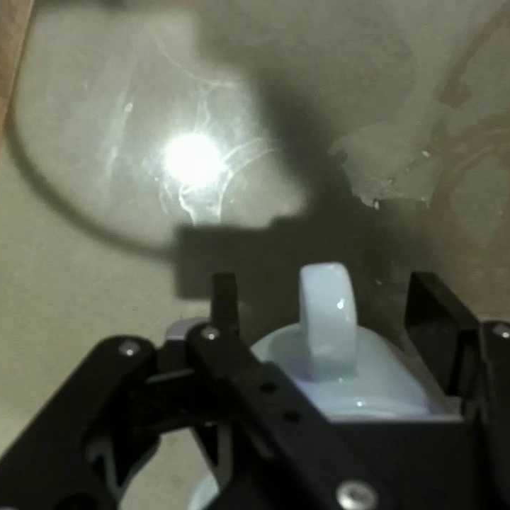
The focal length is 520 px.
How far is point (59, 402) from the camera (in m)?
0.098
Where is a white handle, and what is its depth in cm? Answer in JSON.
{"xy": [328, 312], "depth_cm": 13.9}
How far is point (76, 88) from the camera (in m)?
0.176
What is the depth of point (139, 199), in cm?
18.7
